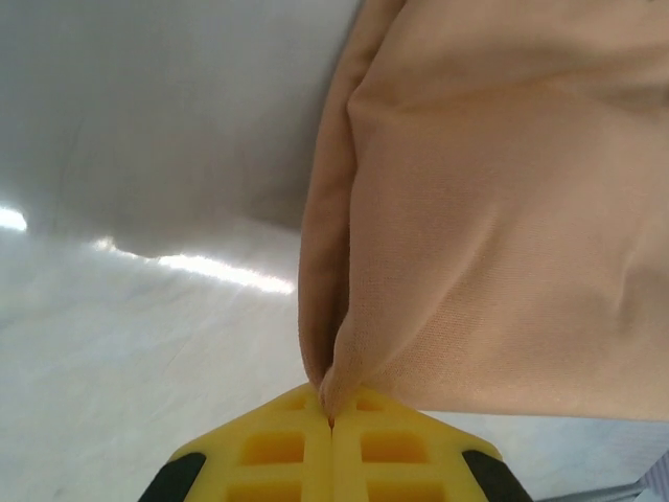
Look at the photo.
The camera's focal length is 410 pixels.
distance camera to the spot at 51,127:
82 mm.
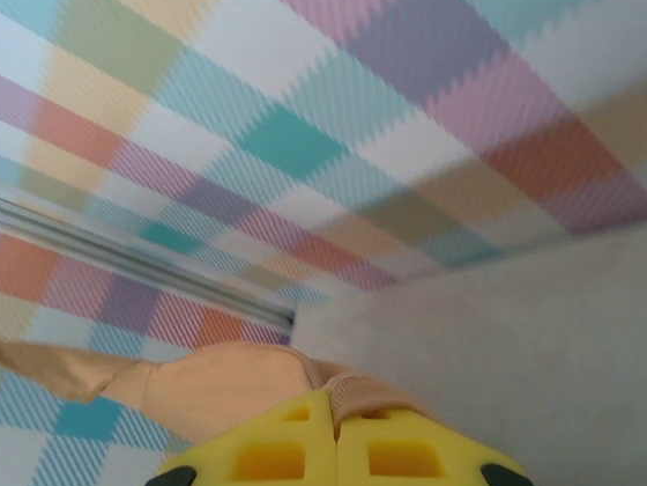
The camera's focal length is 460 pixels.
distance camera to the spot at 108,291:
776 mm.
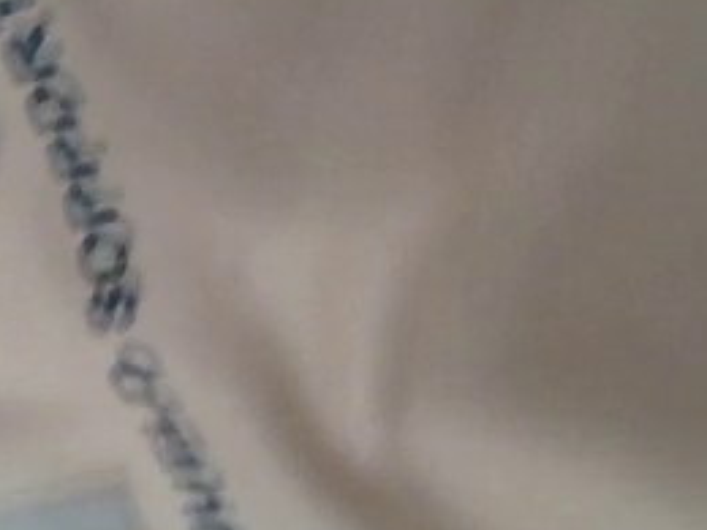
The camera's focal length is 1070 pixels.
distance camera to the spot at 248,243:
112 mm.
